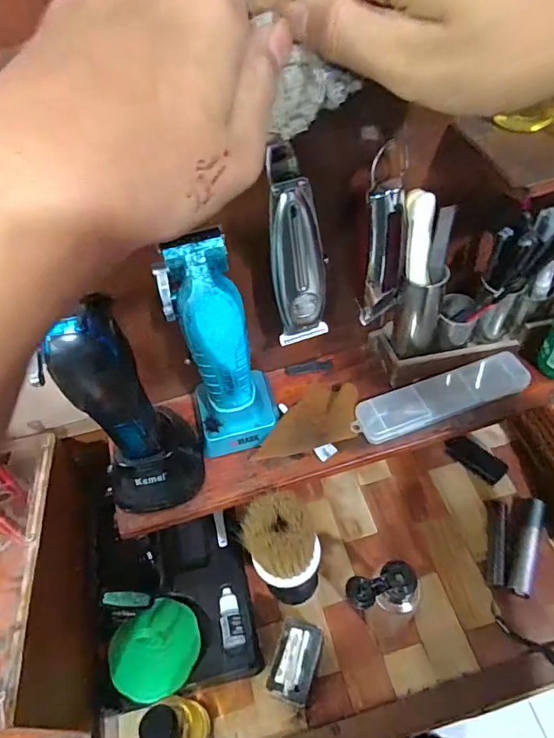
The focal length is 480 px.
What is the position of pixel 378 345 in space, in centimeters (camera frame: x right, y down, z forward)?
(9.9, -2.3, 46.2)

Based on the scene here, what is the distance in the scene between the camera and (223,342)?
34.1cm

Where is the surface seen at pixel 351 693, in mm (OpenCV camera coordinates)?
(63, 274, 402)

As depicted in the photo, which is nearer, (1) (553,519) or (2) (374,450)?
(2) (374,450)

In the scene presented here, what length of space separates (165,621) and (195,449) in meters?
0.16

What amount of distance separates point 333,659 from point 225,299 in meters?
0.33

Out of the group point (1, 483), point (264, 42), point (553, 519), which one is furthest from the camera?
point (553, 519)

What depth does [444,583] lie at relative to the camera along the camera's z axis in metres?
0.45

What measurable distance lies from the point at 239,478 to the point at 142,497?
0.08 m

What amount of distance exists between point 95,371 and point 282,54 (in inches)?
8.22

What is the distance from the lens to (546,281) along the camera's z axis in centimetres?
40.3

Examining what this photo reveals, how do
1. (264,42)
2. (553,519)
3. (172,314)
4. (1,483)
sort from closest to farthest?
(264,42), (172,314), (1,483), (553,519)

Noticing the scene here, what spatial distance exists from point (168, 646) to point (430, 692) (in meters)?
0.22

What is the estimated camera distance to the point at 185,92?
0.420ft

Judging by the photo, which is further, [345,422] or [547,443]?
[547,443]

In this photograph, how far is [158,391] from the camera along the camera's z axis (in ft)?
1.39

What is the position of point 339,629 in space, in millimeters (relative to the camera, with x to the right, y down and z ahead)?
(57, 235, 431)

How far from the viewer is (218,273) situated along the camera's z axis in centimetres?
32.1

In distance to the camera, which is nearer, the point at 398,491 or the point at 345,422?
the point at 345,422

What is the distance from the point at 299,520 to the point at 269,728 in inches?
7.55

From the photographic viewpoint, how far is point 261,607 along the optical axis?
0.44m

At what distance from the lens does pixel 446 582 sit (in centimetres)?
44.8

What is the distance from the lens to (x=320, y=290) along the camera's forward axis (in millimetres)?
362
